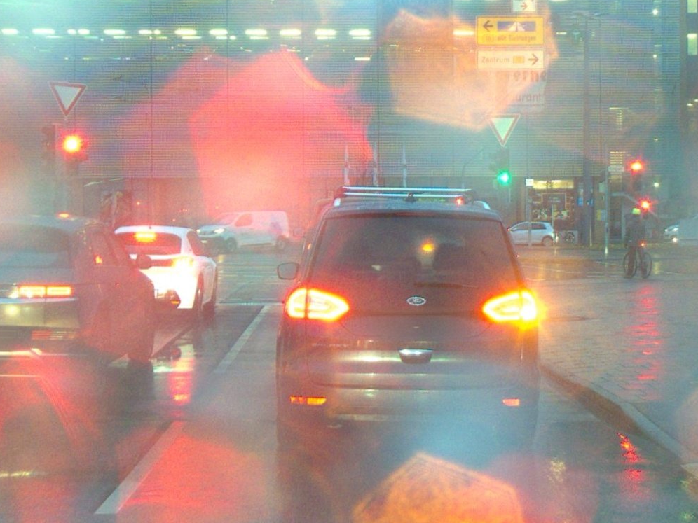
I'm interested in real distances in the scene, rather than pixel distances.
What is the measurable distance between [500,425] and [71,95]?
798 inches

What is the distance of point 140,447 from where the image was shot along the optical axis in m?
8.03

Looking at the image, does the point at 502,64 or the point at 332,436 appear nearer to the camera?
the point at 332,436

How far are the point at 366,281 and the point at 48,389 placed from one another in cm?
366

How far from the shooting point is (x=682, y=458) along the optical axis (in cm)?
743

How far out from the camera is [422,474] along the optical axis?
7100mm

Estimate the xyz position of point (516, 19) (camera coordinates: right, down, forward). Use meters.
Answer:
(3.97, -5.45, 26.41)

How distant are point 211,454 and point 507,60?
67.6ft

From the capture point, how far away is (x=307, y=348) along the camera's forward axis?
7126 millimetres

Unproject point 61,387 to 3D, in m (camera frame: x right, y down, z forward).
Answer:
(-2.38, 0.99, 9.62)

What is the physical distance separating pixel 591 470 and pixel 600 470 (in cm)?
6

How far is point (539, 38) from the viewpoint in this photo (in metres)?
26.4

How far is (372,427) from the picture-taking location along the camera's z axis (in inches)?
281

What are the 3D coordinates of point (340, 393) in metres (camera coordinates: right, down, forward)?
(-0.05, 0.80, 7.20)

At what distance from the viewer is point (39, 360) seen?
377 inches

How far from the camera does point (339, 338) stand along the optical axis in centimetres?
713

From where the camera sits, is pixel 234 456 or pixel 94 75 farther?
pixel 94 75

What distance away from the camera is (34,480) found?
31.1 feet

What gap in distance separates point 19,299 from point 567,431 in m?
4.86

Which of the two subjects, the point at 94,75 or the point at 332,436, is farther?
the point at 94,75

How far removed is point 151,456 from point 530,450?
8.32 feet
